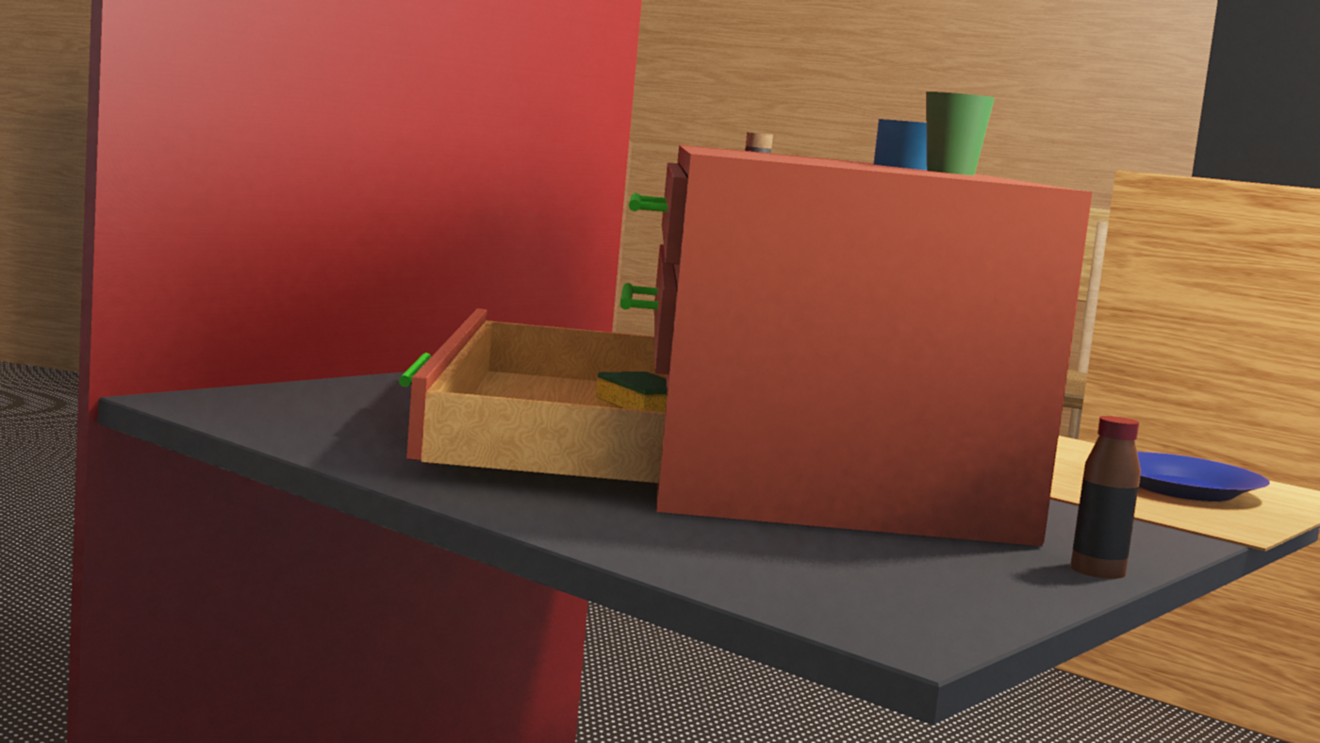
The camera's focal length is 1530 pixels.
Prompt: Say the depth of the plate near column 1196, row 476.
1) 0.70 m 2) 1.05 m 3) 2.36 m 4) 1.57 m
Response: 4

Prompt: Tell me if the sponge near column 633, row 389 is farther away than the bottle near column 1108, row 501.
1) Yes 2) No
Response: 1

Prompt: Depth-wise, which is further back, the surface at column 934, row 285 or the surface at column 199, row 221?
1) the surface at column 199, row 221 2) the surface at column 934, row 285
Response: 1

Prompt: What's the length of the vector from the cup near column 955, row 131 to the bottle near column 1108, row 501?
1) 0.45 m 2) 0.29 m
Response: 1

Prompt: Which object has the greater depth, the surface at column 637, row 203 or the surface at column 352, row 157?
1) the surface at column 637, row 203 2) the surface at column 352, row 157
Response: 2

